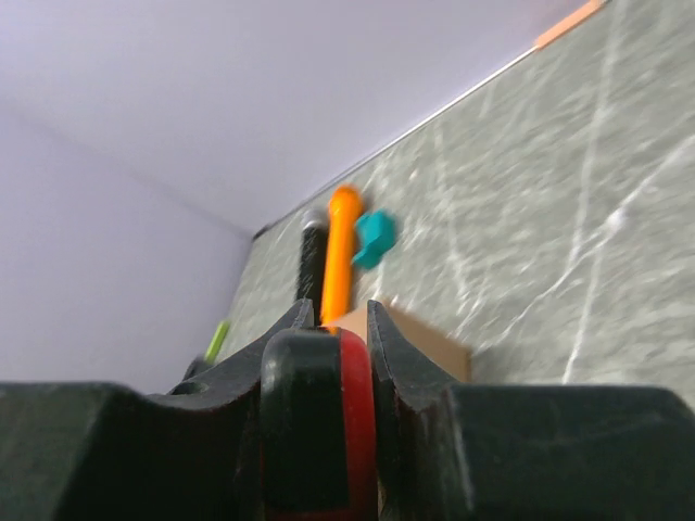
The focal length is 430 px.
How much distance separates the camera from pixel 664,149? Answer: 31.5cm.
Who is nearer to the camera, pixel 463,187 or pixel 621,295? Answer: Pixel 621,295.
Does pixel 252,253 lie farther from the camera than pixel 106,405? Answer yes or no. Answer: Yes.
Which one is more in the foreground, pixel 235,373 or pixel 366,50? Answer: Pixel 235,373.
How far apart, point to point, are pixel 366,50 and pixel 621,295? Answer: 45.1cm.
